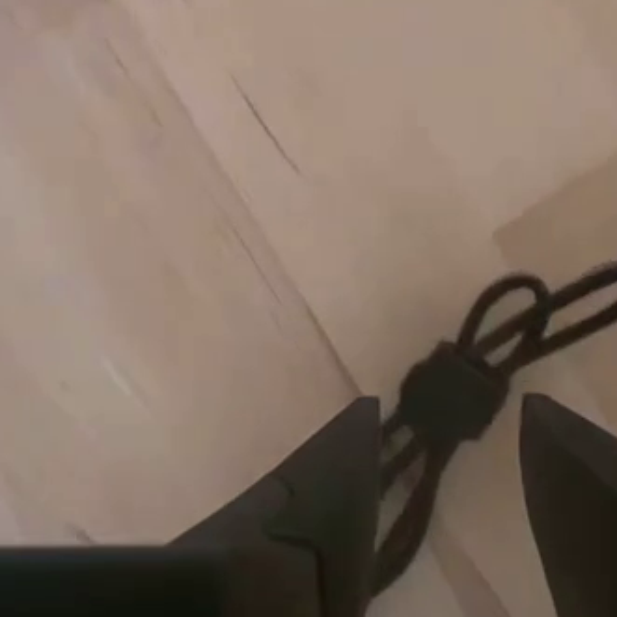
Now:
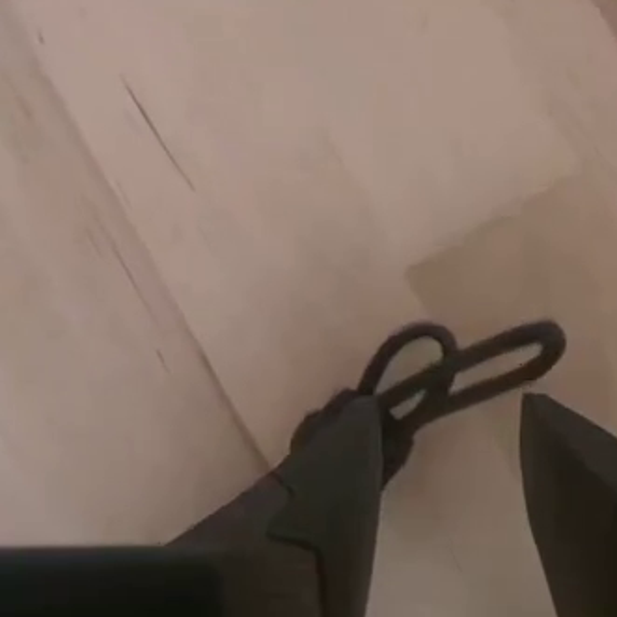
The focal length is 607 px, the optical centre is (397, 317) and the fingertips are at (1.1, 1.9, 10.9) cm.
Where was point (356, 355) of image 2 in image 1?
[453, 309]
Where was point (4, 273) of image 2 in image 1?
[140, 258]
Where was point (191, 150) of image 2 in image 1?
[296, 142]
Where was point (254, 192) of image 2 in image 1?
[352, 175]
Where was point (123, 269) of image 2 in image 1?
[243, 249]
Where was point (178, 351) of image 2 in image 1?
[293, 319]
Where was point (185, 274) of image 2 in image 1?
[296, 251]
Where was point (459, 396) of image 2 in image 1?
[552, 339]
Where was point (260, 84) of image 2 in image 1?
[353, 80]
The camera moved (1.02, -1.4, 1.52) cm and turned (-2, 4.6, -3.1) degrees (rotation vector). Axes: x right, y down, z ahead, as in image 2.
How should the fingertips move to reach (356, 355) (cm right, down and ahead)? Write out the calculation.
Match in image 1: (453, 309)
Lens distortion: small
Without the rotation = (453, 309) rotated by (2, -4.6, 3.1) degrees = (405, 290)
Parallax in y = 290 − 355 = -65 px
Pixels from centre = 290 − 317 = -27 px
Depth = (focal length × move down − pixels from centre × move ahead) ÷ parallax = (607 × (-1.4) − (-27) × 1.52) ÷ (-65) = (-849.8 − (-41.04)) ÷ (-65) = -808.76 ÷ (-65) = 12.4 cm
Right of the camera = (x − centre x) × depth ÷ focal length = (356 − 397) × 12.4 ÷ 607 = -0.8 cm
Down from the camera = (y − centre y) × depth ÷ focal length = (355 − 317) × 12.4 ÷ 607 = 0.8 cm
From the fingertips = (right, down, depth) − fingertips = (-0.8, 0.8, 12.4) − (1.1, 1.9, 10.9) = (-1.9, -1.1, 1.5) cm
Is that point where the fingertips would close? no
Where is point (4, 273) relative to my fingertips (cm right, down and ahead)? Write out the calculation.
Match in image 1: (140, 258)
Lens distortion: small
Without the rotation = (140, 258) rotated by (2, -4.6, 3.1) degrees = (83, 218)
Parallax in x = 83 − 4 = 79 px
Pixels from centre = 83 − 397 = -314 px
Depth = (focal length × move right − pixels from centre × move ahead) ÷ parallax = (607 × 1.02 − (-314) × 1.52) ÷ 79 = (619.14 − (-477.28)) ÷ 79 = 1096.42 ÷ 79 = 13.9 cm
Right of the camera = (x − centre x) × depth ÷ focal length = (4 − 397) × 13.9 ÷ 607 = -9.0 cm
Down from the camera = (y − centre y) × depth ÷ focal length = (273 − 317) × 13.9 ÷ 607 = -1.0 cm
From the fingertips = (right, down, depth) − fingertips = (-9.0, -1.0, 13.9) − (1.1, 1.9, 10.9) = (-10.1, -2.9, 3.0) cm
Is that point where the fingertips would close? no
